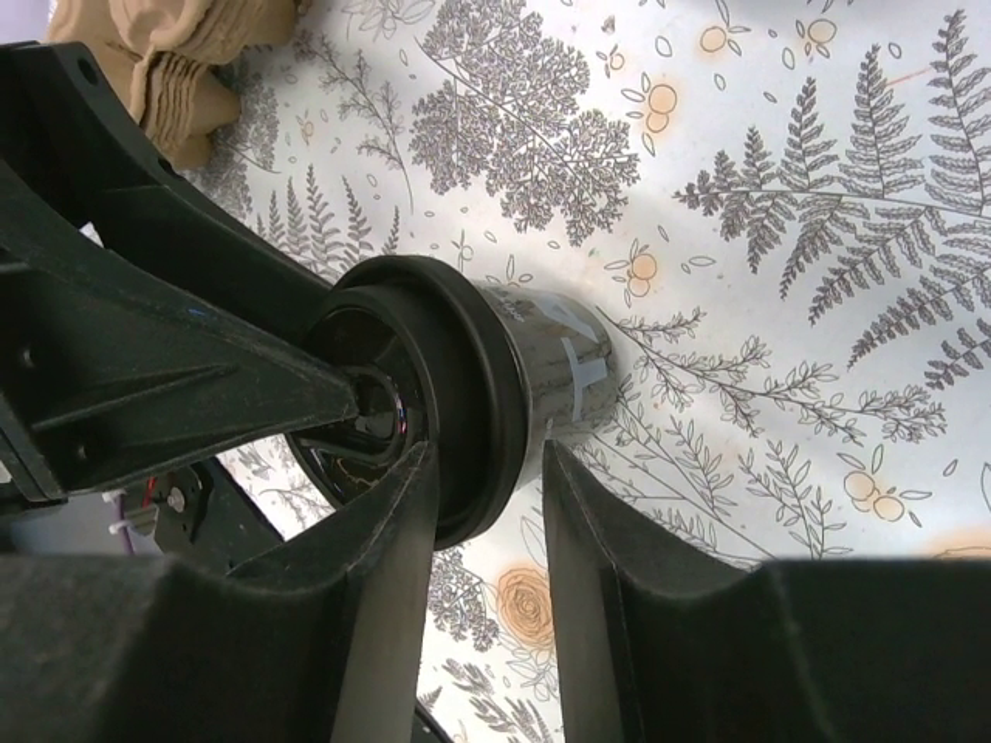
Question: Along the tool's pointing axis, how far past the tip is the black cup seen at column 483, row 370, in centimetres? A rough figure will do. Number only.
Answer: 2

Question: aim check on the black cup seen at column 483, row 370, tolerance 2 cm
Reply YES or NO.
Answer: YES

